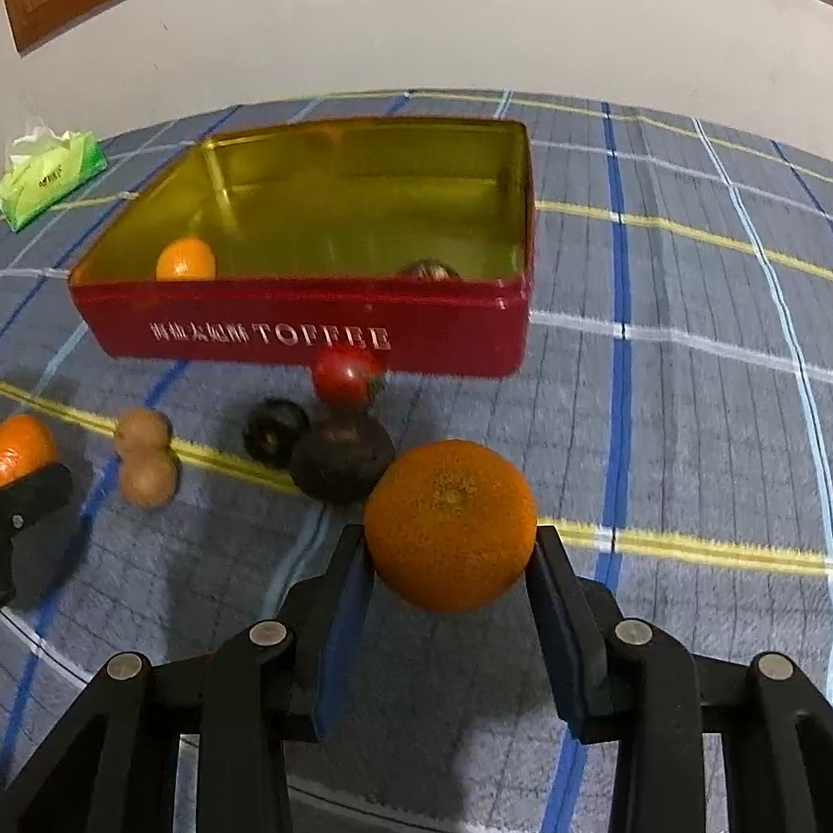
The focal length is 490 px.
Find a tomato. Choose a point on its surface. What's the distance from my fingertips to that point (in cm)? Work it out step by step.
Where the fingertips would meet: pixel (452, 549), depth ≈ 12.9 cm
Tomato: pixel (346, 374), depth ≈ 18.8 cm
Forward = object depth − fingertip depth = 18.8 − 12.9 = 5.9 cm
Right of the fingertips ≈ -4.0 cm
Down from the fingertips ≈ -5.2 cm
Straight-line distance = √(forward² + right² + down²) = √(5.9² + (-4.0)² + (-5.2)²) = 8.8 cm
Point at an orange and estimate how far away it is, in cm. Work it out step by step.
Pixel: (449, 518)
Opposite edges: (403, 597), (499, 455)
Size in pixels = √((499 − 403)² + (597 − 455)²) = 171 px
True size ≈ 3.9 cm
Distance = focal length × true size / size in pixels = 490 × 3.9 / 171 = 11.2 cm
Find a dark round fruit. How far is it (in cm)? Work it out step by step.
Pixel: (342, 457)
Opposite edges: (313, 498), (370, 417)
Size in pixels = √((370 − 313)² + (498 − 417)²) = 99 px
True size ≈ 3.5 cm
Distance = focal length × true size / size in pixels = 490 × 3.5 / 99 = 17.3 cm
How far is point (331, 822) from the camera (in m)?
0.111
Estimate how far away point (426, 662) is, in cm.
14.4
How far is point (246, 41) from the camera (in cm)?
51.5
